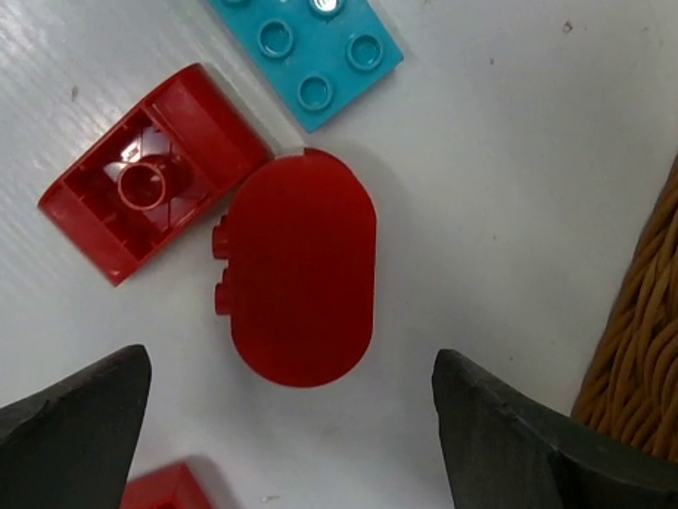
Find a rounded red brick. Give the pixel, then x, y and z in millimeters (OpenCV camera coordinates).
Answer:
(301, 264), at (-10, 3, 154)

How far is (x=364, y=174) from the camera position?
175 mm

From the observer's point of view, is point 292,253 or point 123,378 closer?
point 123,378

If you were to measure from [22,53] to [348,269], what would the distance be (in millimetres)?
110

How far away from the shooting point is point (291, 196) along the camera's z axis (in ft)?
0.491

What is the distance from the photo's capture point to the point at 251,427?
19.5 centimetres

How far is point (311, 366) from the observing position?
16.1 centimetres

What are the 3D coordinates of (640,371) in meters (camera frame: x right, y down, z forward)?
(0.088, 0.034, 0.170)

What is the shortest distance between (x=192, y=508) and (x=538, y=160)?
15.7cm

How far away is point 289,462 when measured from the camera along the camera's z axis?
0.655 ft

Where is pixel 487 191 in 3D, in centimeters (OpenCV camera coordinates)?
(4.5, -1.9, 17.9)

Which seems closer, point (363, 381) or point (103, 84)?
point (103, 84)

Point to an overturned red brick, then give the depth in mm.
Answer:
(152,174), 158 mm

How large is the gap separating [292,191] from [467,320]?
0.253ft

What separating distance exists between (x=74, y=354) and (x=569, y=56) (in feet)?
0.581

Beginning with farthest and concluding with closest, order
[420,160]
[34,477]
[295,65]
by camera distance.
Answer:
[420,160] > [295,65] > [34,477]

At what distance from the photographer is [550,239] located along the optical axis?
18.4 cm

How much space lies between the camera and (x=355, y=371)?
0.629 feet

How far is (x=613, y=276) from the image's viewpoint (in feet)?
0.618
